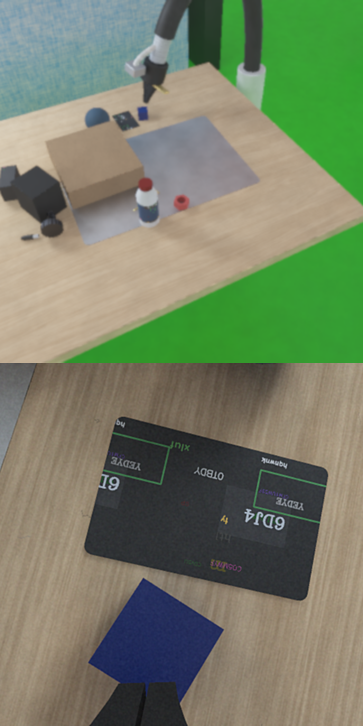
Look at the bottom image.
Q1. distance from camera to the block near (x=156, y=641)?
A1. I'd estimate 12.4 cm.

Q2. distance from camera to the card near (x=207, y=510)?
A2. I'd estimate 15.9 cm.

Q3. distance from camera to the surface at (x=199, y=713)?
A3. I'd estimate 15.1 cm.

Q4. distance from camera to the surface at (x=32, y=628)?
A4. I'd estimate 14.9 cm.

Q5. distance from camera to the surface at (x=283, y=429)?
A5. I'd estimate 16.6 cm.

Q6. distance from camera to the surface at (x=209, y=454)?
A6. I'd estimate 16.1 cm.

